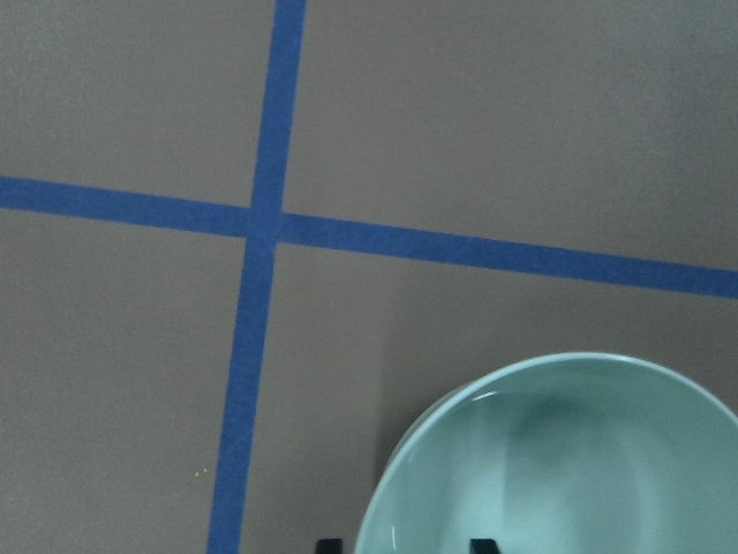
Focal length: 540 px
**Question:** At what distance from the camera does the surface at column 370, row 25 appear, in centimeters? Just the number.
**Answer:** 19

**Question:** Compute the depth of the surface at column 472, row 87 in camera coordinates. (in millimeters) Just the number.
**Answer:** 188

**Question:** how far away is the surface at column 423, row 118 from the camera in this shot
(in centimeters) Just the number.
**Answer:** 19

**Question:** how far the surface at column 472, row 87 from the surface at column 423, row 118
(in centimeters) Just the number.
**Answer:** 2

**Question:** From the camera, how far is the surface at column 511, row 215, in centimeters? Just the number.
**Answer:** 19

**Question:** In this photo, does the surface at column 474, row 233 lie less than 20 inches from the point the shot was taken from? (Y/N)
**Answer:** Y

